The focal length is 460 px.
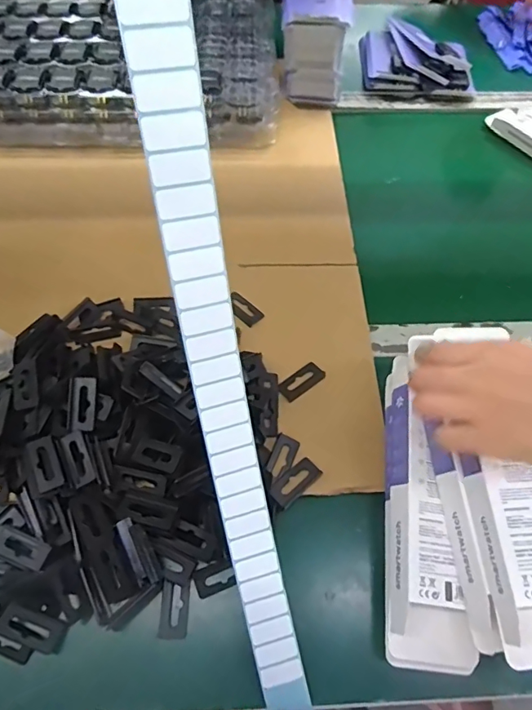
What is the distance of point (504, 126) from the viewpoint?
0.69 meters

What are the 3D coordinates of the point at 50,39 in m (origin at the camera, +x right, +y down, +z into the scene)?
(-0.307, -0.450, 0.664)

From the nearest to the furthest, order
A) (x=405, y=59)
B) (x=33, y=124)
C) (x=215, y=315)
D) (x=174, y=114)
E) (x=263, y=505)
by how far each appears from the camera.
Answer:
(x=174, y=114), (x=215, y=315), (x=263, y=505), (x=33, y=124), (x=405, y=59)

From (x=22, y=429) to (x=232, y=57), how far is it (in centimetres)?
58.9

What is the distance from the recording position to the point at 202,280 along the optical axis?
26.8 centimetres

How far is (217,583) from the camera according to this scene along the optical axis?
15.35 inches

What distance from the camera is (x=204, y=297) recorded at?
0.27 meters

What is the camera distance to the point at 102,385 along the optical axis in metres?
0.42

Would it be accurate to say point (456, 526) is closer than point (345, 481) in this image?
Yes

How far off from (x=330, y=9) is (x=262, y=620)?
74.9 cm

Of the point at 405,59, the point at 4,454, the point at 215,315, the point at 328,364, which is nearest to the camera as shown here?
the point at 215,315

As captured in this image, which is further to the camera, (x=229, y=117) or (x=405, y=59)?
(x=405, y=59)

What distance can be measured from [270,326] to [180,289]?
0.24 m

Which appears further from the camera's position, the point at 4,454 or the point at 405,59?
the point at 405,59

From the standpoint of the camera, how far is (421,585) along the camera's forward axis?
342 mm

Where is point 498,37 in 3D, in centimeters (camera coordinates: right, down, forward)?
(41.2, -56.3, 82.3)

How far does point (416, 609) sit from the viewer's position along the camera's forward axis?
34.0cm

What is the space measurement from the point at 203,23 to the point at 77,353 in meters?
0.59

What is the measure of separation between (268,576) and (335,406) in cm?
17.3

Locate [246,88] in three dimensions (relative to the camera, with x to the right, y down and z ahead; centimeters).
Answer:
(-2.7, -36.6, 63.9)

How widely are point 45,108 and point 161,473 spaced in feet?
1.72

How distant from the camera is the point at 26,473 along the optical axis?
395 mm

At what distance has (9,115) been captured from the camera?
0.63m
